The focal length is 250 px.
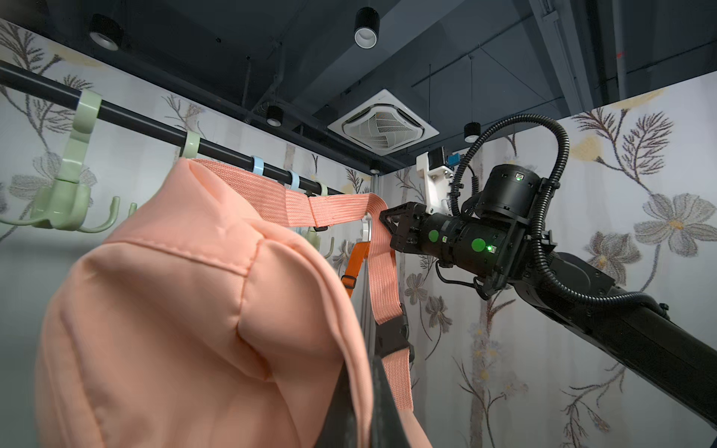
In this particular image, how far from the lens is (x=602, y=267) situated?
0.523 metres

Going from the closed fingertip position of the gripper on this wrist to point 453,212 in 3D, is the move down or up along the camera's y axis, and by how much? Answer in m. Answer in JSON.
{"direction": "up", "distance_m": 0.062}

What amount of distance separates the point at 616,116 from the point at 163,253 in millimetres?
810

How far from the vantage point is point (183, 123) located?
2.067 ft

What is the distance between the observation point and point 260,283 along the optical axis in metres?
0.090

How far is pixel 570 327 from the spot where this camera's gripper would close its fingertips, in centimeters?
26.3

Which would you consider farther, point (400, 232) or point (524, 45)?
point (524, 45)

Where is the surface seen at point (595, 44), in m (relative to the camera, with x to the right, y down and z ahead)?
(1.636, -1.181, 1.773)

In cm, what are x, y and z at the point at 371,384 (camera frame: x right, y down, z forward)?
(0.2, 4.5, 7.4)

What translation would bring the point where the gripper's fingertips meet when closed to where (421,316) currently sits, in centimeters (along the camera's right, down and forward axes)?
(18.1, 23.2, 70.6)

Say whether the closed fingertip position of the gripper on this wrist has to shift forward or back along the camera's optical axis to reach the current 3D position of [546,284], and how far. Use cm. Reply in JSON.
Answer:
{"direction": "forward", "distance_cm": 14.5}

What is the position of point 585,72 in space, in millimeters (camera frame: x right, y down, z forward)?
(1624, -1029, 1841)

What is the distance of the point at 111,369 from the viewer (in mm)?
93

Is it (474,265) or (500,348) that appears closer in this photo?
(474,265)

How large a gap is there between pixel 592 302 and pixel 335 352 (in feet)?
0.865

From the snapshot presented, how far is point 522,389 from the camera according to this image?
0.590 metres

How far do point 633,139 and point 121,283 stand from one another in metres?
0.806

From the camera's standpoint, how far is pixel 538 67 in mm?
2105

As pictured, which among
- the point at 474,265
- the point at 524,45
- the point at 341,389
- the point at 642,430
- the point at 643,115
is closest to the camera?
the point at 341,389

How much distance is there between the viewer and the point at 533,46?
6.459 ft

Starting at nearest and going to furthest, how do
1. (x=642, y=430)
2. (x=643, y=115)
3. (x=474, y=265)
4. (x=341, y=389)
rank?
(x=341, y=389)
(x=474, y=265)
(x=642, y=430)
(x=643, y=115)

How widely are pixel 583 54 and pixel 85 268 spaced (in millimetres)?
2585

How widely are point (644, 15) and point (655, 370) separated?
8.157 feet

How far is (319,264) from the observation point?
0.088 m

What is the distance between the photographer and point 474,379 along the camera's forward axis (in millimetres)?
665

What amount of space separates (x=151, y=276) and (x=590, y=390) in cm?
75.1

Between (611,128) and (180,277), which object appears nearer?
(180,277)
